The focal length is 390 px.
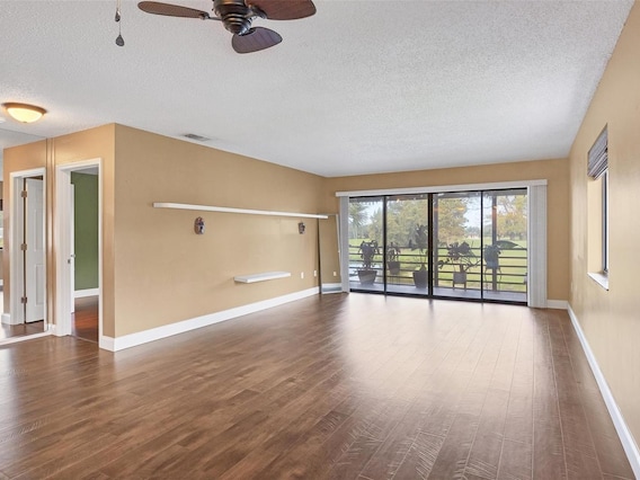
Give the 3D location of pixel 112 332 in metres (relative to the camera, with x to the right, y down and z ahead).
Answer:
(-2.37, 1.06, 4.53)

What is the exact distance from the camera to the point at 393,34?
256 cm

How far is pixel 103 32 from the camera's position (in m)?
2.51

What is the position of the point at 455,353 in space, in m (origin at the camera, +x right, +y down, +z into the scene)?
(1.47, 1.23, 4.26)

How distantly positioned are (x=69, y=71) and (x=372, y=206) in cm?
624

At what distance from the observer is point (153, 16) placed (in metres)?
2.34

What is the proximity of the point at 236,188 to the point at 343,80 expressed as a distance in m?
3.42

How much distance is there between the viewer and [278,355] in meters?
4.27

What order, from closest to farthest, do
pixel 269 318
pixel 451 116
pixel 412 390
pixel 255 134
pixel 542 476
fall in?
pixel 542 476
pixel 412 390
pixel 451 116
pixel 255 134
pixel 269 318

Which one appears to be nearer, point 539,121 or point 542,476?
point 542,476

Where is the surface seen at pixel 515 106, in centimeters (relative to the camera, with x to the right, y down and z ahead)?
(199, -136, 398)

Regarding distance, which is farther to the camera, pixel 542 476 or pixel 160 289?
pixel 160 289

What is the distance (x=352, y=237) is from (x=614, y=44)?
20.7 feet

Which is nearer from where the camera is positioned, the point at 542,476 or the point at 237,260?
the point at 542,476

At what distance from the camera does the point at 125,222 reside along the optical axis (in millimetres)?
4636

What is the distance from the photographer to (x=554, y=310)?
6502 mm

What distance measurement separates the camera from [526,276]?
6.98 m

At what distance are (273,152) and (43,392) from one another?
426 cm

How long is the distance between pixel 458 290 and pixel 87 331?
6.26m

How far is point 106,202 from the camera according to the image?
4.58m

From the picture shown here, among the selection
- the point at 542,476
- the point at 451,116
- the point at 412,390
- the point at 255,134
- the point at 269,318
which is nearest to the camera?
the point at 542,476

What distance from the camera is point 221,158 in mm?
6045

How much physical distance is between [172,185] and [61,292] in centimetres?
199
